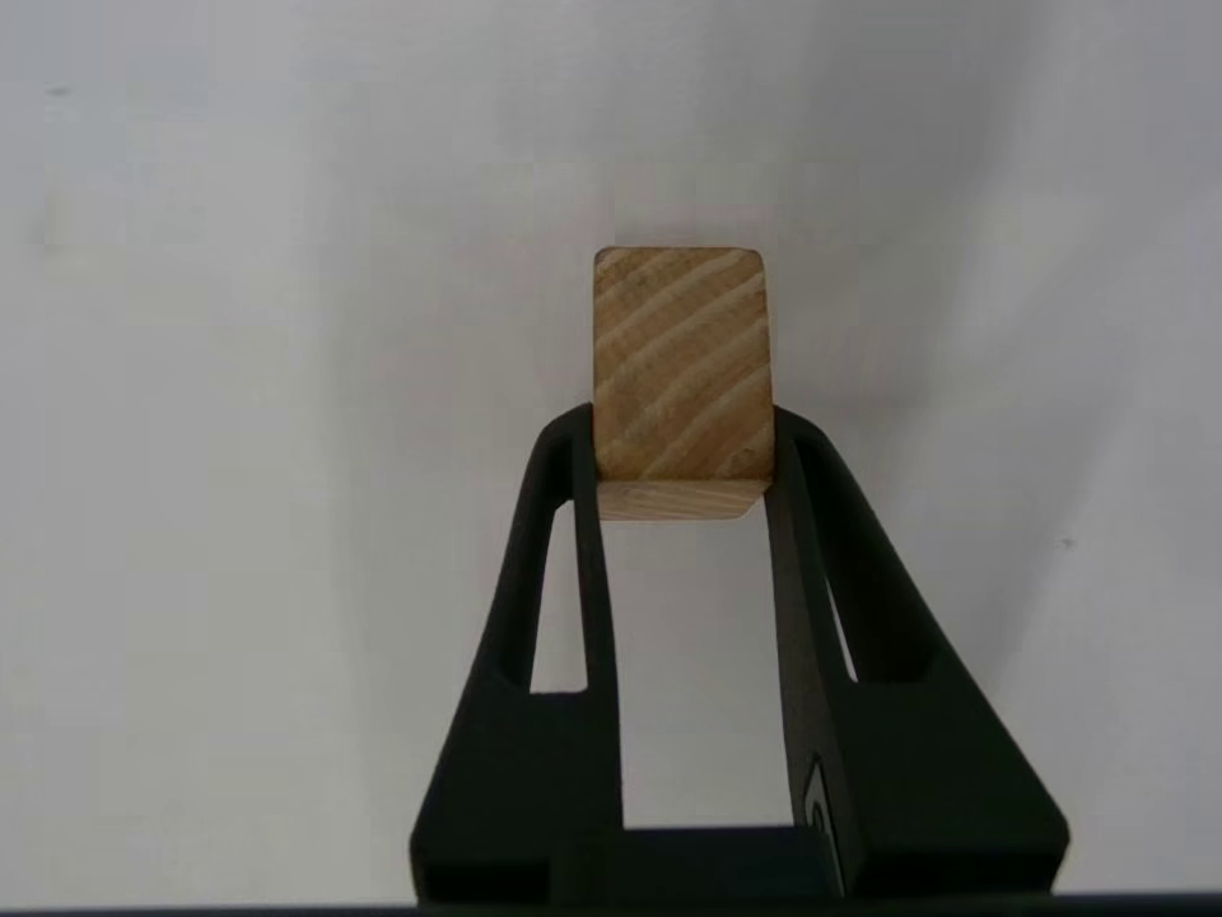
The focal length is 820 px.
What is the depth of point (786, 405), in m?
0.152
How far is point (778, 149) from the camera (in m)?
0.129
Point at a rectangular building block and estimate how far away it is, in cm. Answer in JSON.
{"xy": [680, 371], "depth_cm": 11.3}
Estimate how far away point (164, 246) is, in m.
0.148
